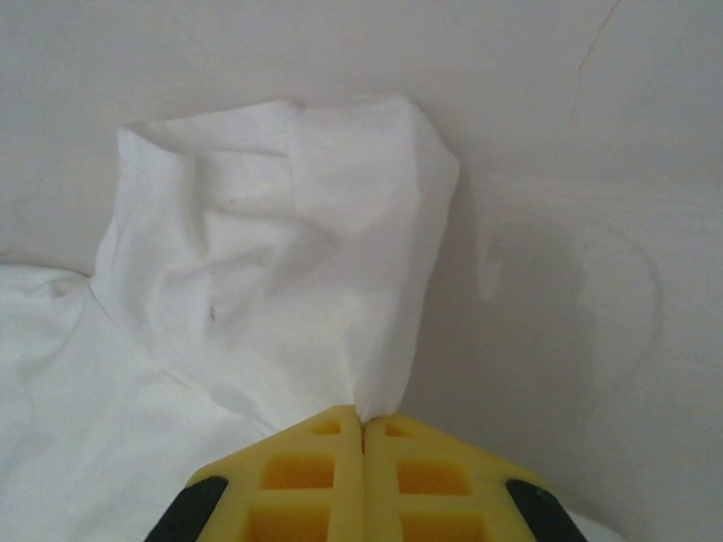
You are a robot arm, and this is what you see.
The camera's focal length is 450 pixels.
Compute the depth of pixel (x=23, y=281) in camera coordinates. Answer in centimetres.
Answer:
It's roughly 24.4 cm from the lens.
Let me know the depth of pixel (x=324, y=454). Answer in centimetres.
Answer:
It's roughly 7.2 cm from the lens.
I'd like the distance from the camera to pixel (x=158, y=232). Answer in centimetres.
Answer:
Looks like 19.5 cm.
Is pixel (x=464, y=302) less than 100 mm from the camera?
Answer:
no
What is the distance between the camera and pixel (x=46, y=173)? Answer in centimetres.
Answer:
Around 23.6 cm.
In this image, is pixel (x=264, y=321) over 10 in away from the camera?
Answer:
no
